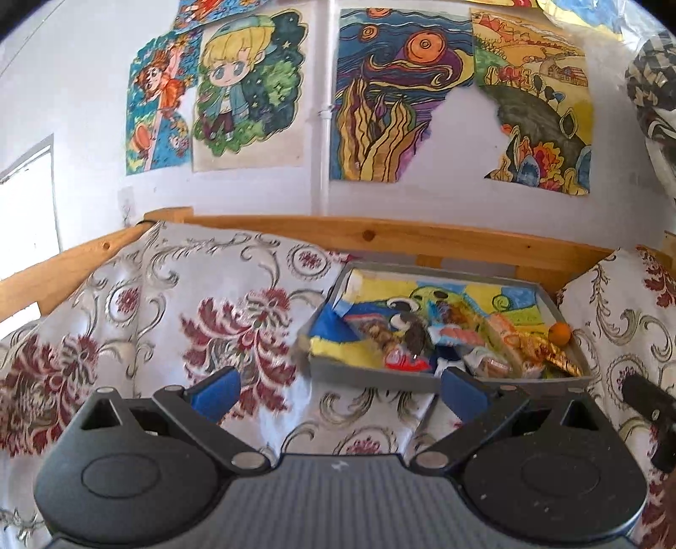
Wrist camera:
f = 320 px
- the camera and pixel (391, 190) more than 90 centimeters apart?
= no
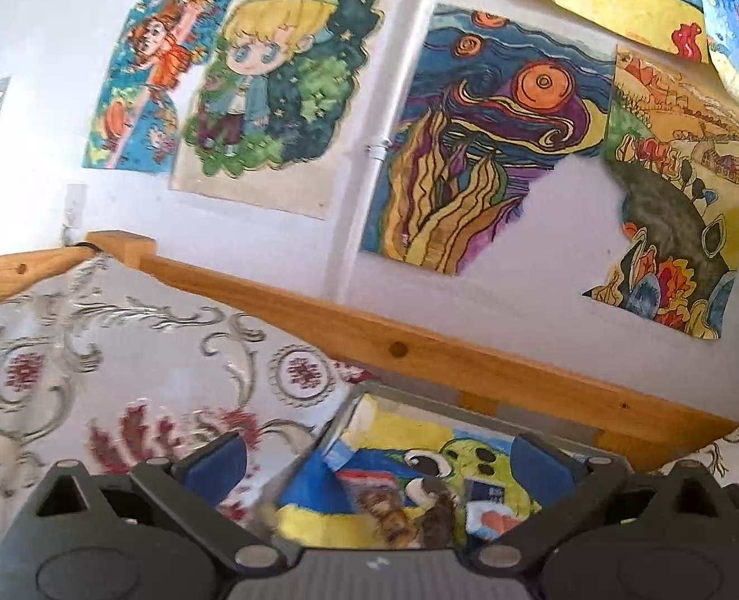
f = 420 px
- the camera and pixel (100, 448) more than 15 centimeters apart?
= yes
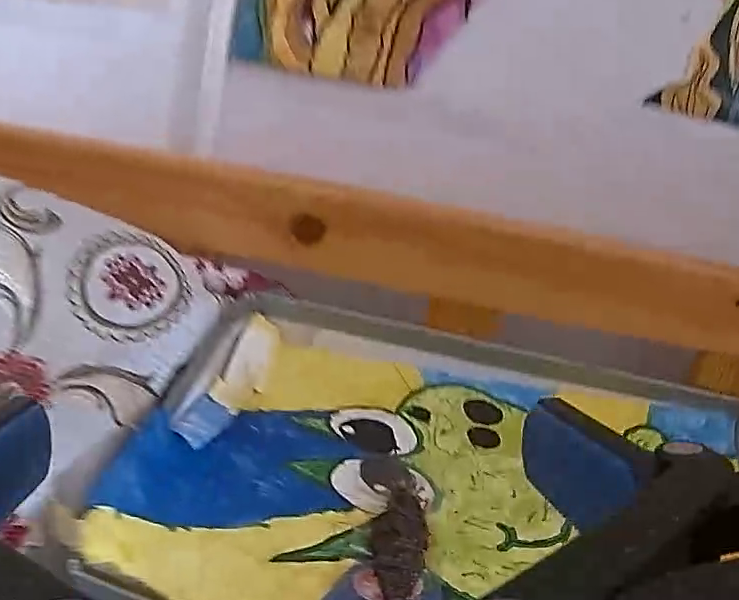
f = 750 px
- the camera and pixel (222, 235) more than 90 centimeters apart?
= no
